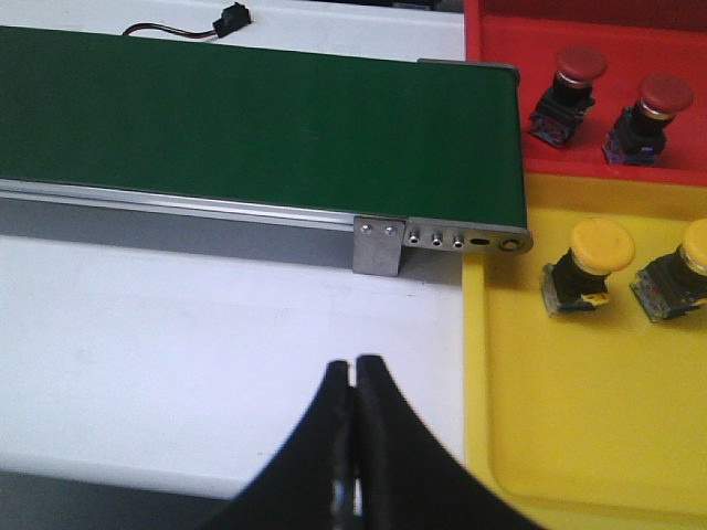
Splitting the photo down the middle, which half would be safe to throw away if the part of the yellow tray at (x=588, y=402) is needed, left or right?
left
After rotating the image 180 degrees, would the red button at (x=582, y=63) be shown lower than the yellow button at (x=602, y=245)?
yes
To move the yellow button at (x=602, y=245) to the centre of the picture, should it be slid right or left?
left
